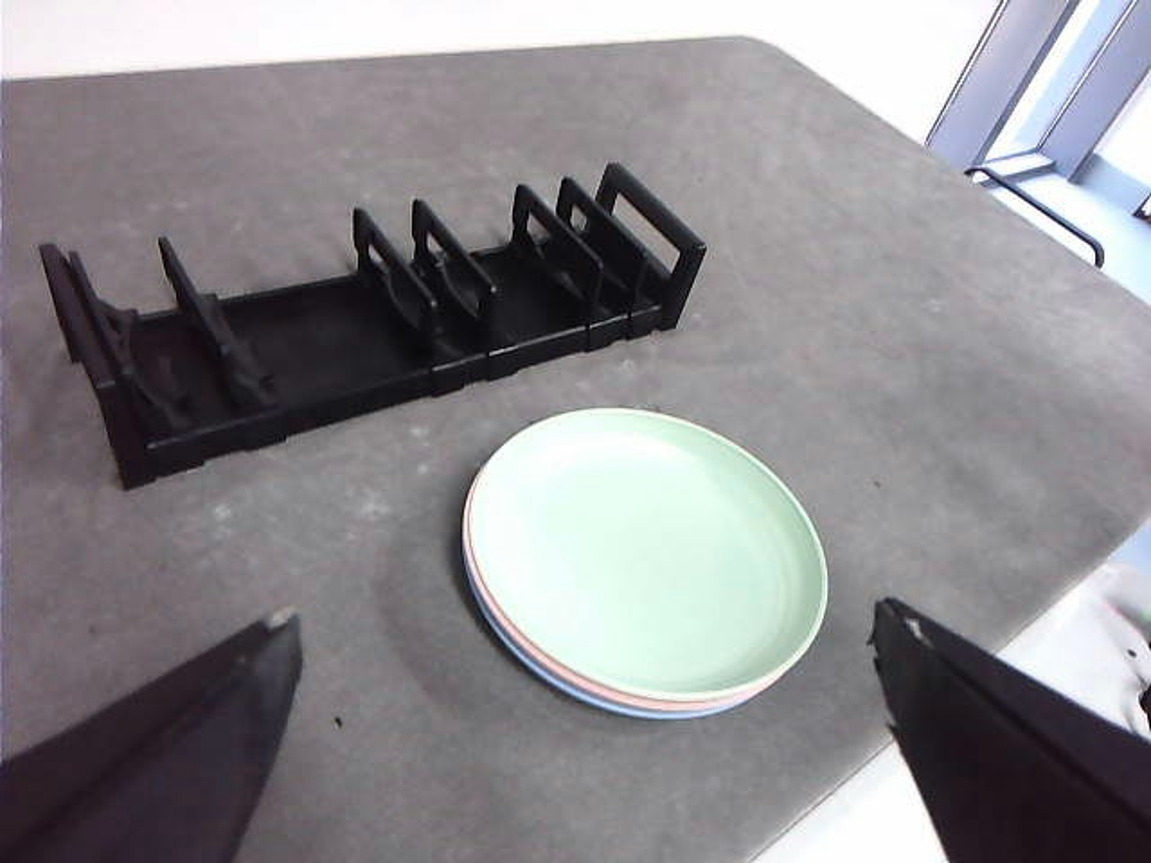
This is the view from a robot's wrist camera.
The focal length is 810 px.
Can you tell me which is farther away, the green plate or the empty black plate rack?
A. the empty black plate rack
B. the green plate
A
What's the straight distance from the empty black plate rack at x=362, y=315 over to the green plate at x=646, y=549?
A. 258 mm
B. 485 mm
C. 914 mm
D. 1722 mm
A
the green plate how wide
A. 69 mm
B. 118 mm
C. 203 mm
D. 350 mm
C
